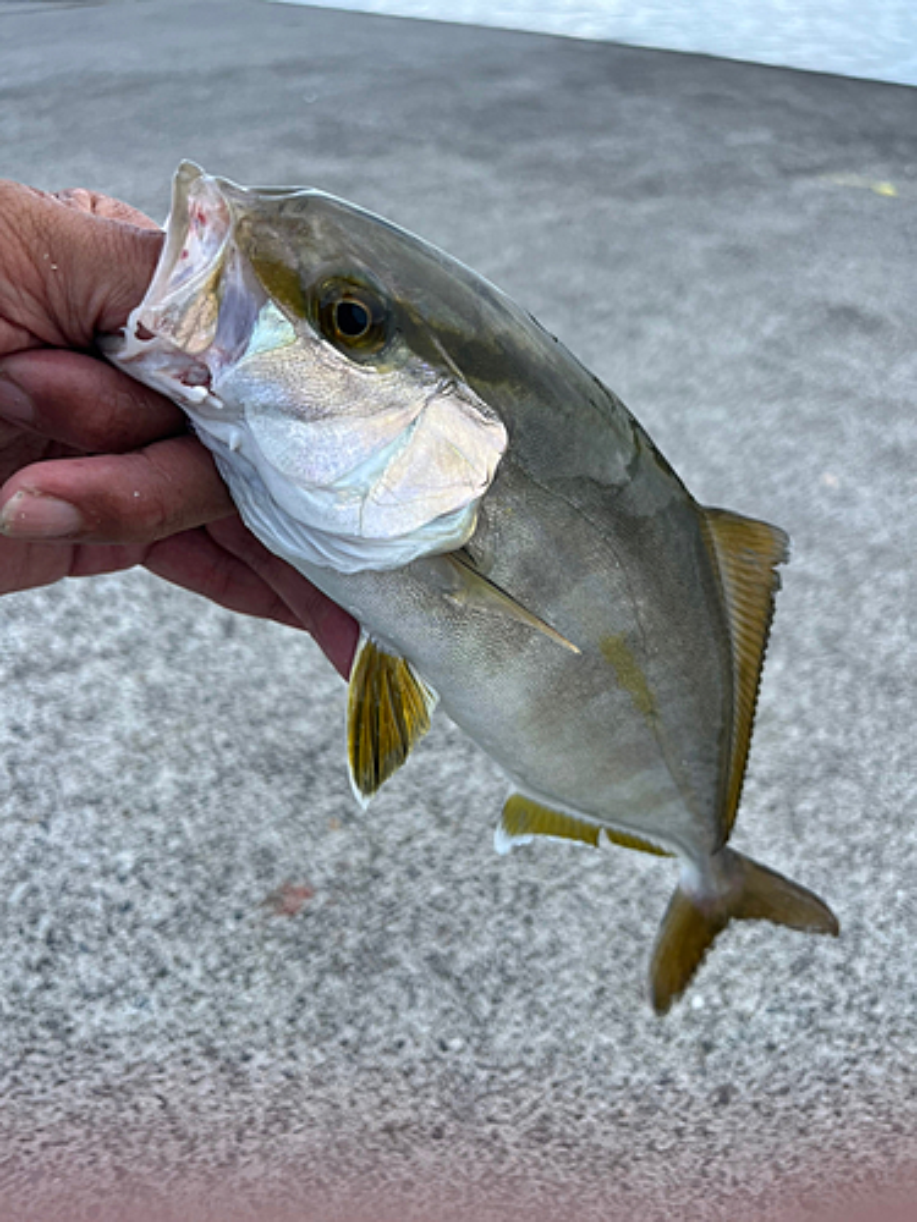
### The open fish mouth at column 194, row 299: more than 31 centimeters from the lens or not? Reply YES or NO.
YES

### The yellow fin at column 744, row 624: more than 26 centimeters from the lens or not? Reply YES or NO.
YES

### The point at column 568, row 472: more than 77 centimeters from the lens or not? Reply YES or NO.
NO

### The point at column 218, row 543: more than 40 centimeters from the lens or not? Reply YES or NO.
YES

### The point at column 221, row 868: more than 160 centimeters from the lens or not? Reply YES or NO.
NO

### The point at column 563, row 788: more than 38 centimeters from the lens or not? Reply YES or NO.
YES

